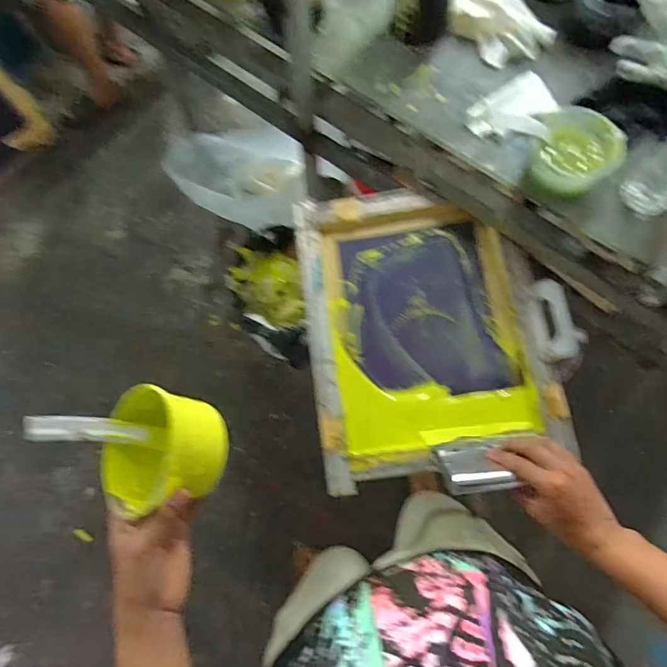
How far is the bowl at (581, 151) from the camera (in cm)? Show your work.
Edges: (530, 153), (626, 153)
Actual size ~ 14.1 cm
Apparent size = 626 - 530 = 96 px
Focal length ~ 430 px
Depth = focal length * actual size / apparent size = 430 * 14.1 / 96 = 63.2 cm
